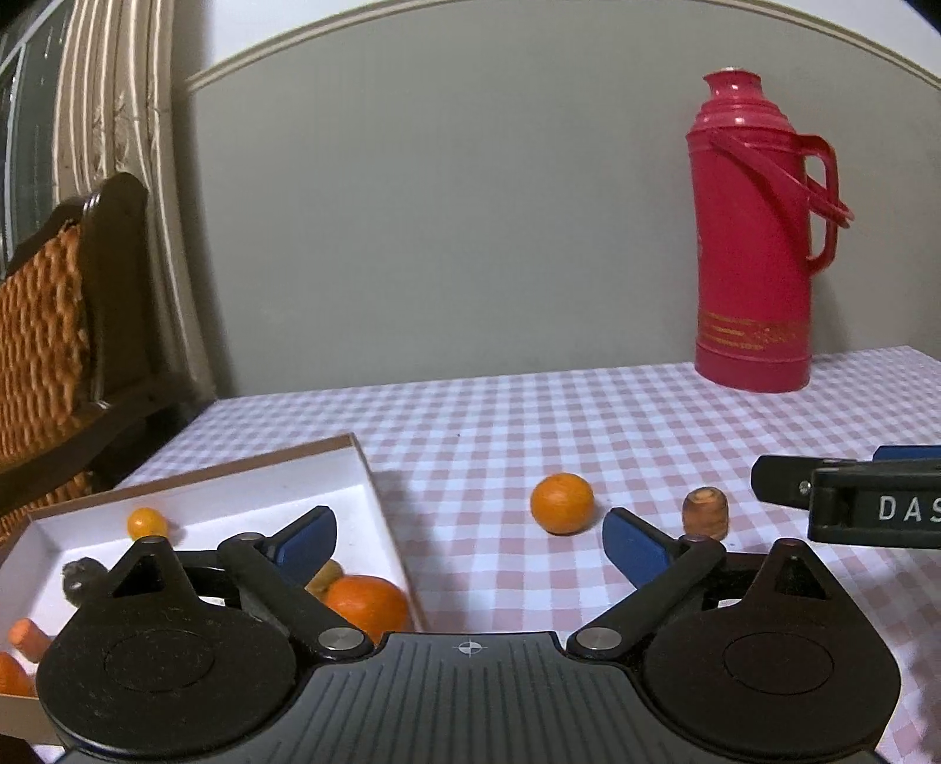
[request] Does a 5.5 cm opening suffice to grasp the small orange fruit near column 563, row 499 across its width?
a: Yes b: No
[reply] a
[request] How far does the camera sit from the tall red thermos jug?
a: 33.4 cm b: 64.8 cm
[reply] a
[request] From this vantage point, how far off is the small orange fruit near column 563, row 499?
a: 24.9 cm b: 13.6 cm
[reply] a
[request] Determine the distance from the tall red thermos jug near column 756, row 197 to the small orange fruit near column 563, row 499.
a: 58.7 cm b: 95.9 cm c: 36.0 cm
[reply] c
